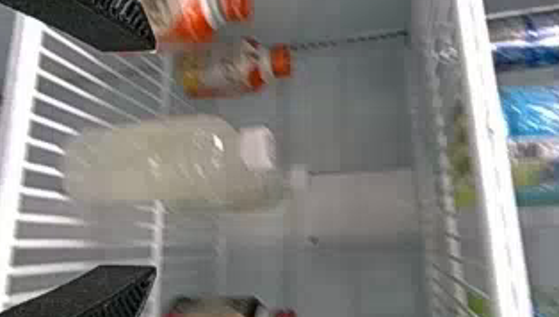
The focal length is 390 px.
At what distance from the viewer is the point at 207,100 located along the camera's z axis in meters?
0.573

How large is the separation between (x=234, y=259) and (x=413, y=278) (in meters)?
0.249

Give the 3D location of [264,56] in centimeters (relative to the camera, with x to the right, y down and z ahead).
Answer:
(-1.7, -11.6, 43.6)

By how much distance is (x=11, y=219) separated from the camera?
0.244 metres

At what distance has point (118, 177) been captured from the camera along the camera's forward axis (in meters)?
0.277

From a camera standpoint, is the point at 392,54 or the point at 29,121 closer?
the point at 29,121

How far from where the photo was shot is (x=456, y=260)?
0.317 m

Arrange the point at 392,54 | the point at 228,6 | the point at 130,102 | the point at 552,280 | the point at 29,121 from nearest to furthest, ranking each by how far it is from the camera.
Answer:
the point at 29,121 → the point at 228,6 → the point at 130,102 → the point at 552,280 → the point at 392,54

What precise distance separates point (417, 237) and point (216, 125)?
33.9cm

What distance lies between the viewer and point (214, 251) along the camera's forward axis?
545 mm

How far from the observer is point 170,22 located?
30.3cm

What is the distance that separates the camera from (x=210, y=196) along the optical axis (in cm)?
28.6

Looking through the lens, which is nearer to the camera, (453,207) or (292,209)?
(453,207)

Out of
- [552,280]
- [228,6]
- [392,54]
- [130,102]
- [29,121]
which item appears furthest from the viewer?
[392,54]

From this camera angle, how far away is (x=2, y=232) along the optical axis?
238 mm

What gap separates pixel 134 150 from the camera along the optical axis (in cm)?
26.9

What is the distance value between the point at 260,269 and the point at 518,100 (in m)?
0.416

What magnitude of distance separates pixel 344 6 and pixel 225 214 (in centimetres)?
32.9

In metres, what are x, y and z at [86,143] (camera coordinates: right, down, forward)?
(-0.138, -0.011, 0.283)

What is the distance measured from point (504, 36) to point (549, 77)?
175 mm

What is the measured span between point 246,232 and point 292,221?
0.070 metres

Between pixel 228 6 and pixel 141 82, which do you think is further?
pixel 141 82

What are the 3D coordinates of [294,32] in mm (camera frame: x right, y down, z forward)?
(22, -176, 539)
